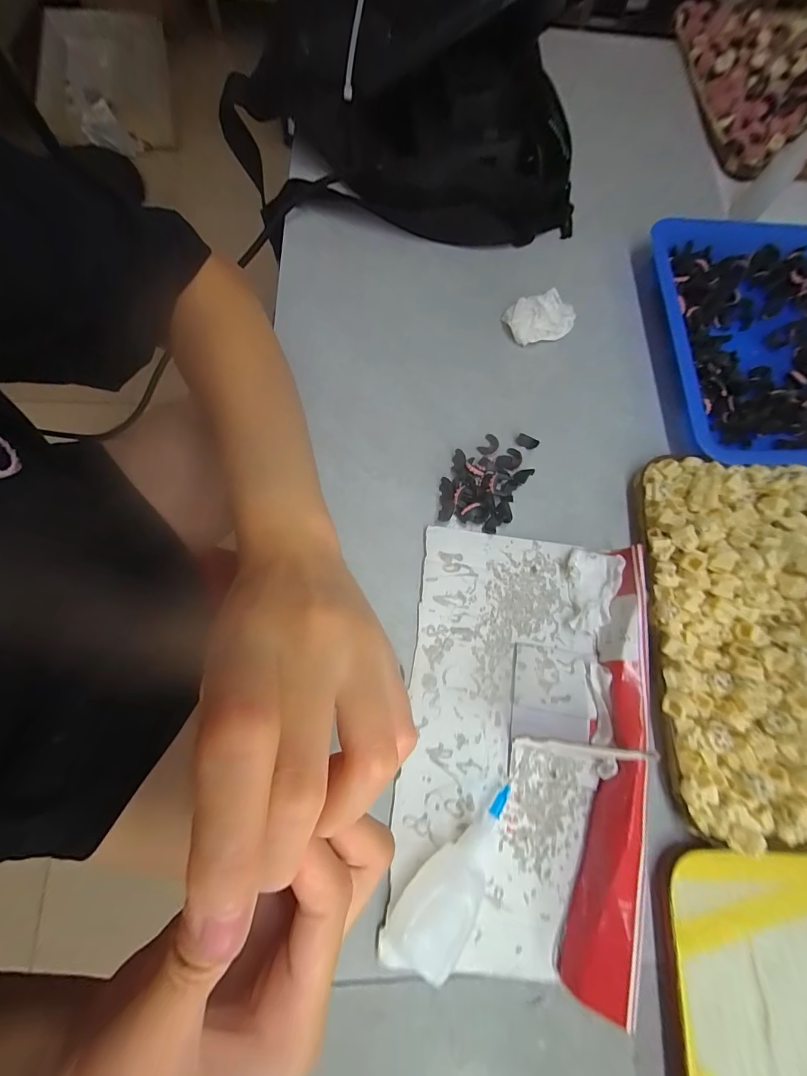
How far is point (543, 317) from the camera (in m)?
0.288
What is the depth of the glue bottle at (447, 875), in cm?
20.0
